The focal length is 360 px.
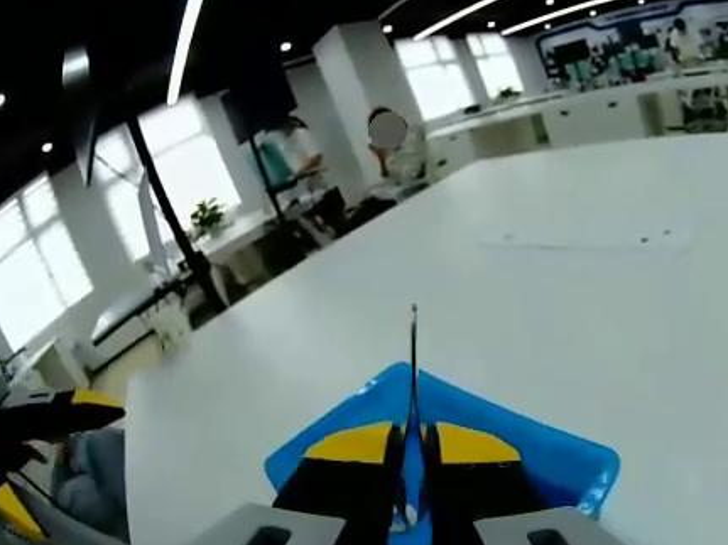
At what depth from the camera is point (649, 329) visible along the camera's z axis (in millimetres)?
210

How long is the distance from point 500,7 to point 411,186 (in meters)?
4.704

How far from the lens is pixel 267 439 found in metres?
0.299

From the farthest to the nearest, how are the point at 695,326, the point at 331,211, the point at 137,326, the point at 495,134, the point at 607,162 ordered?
the point at 137,326 → the point at 495,134 → the point at 331,211 → the point at 607,162 → the point at 695,326

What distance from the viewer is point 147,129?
11.502 feet

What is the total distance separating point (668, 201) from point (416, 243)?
0.420 m

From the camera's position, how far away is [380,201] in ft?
7.504

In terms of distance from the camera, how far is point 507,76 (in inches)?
209.35

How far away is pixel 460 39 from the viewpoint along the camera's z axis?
516.6cm

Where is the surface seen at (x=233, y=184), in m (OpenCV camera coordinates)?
(-1.645, -1.063, 4.156)

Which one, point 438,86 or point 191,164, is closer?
point 191,164

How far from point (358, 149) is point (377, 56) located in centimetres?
119.4

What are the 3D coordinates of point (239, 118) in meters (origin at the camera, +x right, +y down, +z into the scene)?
(-0.704, -0.819, 1.737)

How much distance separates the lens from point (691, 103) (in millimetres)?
2267

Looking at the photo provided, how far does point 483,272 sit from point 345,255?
359 millimetres

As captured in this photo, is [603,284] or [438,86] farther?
[438,86]

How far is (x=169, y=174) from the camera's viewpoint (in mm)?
3728
